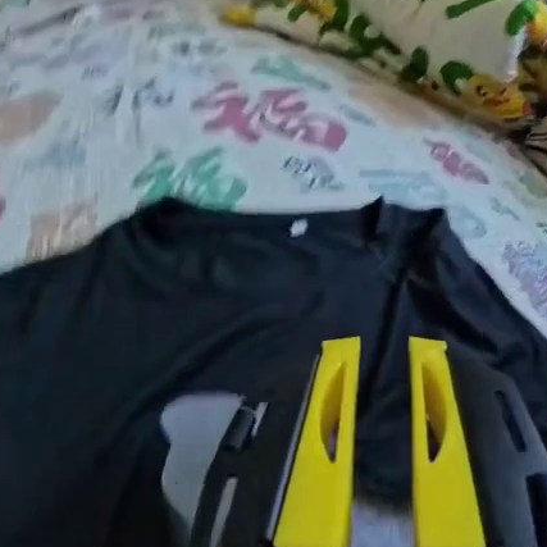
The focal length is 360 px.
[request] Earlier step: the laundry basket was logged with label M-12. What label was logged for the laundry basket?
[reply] M-12
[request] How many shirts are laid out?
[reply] There is one shirt.
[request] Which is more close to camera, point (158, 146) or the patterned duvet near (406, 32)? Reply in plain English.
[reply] That's point (158, 146).
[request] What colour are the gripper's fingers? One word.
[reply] Yellow
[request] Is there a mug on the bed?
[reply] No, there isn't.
